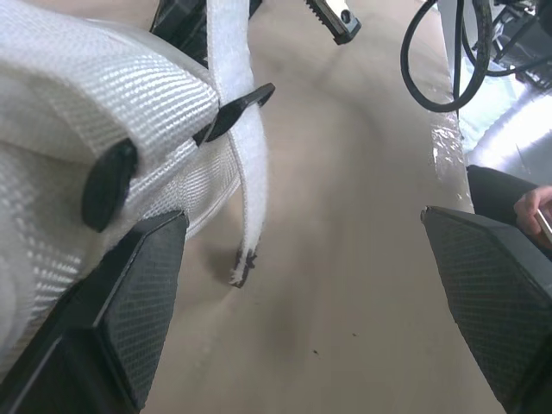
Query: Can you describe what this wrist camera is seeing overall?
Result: A white woven fabric item with a hanging strap and black plastic pieces sits on the left, over a plain tan surface. Two dark, textured gripper fingers reach in from the lower left and the right. Near the top right there is a looped black cable, and part of a person's hand shows at the right edge.
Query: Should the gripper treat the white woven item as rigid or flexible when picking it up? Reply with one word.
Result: Flexible
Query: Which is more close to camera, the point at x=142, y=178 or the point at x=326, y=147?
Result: The point at x=142, y=178
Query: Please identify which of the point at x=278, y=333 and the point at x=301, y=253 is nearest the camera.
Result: The point at x=278, y=333
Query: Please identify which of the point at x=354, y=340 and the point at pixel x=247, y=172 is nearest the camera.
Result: The point at pixel x=247, y=172
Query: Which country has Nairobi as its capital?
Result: Nairobi is the capital of Kenya.
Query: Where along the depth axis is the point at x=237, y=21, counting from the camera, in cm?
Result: Approx. 8.9 centimeters
